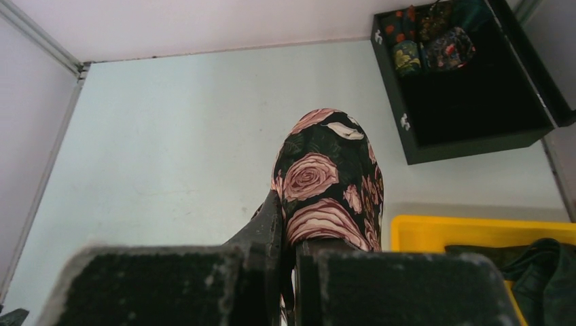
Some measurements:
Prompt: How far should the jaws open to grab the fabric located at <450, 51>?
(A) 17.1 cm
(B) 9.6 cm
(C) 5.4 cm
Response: B

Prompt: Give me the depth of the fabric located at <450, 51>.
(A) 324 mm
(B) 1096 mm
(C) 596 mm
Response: C

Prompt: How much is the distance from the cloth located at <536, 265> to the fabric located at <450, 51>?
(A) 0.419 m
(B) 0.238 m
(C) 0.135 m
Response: A

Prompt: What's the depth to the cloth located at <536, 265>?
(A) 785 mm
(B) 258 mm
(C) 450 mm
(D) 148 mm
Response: C

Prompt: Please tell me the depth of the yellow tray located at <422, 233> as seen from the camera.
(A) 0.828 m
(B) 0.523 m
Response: B

